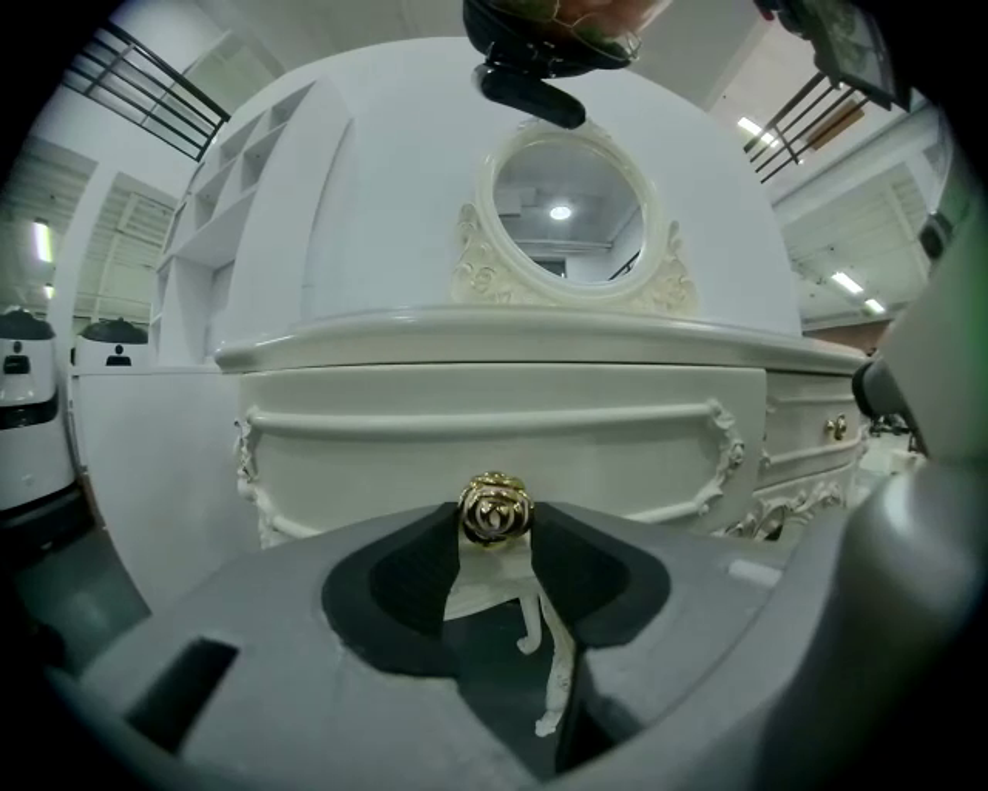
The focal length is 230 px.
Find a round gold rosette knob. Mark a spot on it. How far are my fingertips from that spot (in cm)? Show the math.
Where the fingertips would meet: pixel (509, 499), depth ~ 11.0 cm
Round gold rosette knob: pixel (496, 504), depth ~ 9.7 cm
Forward = object depth - fingertip depth = 9.7 - 11.0 = -1.3 cm
Right of the fingertips ~ -0.7 cm
Down from the fingertips ~ -0.4 cm
Total distance = sqrt(forward**2 + right**2 + down**2) = sqrt((-1.3)**2 + (-0.7)**2 + (-0.4)**2) = 1.5 cm
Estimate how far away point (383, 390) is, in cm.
11.1
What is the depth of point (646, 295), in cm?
51.5
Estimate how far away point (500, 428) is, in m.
0.113
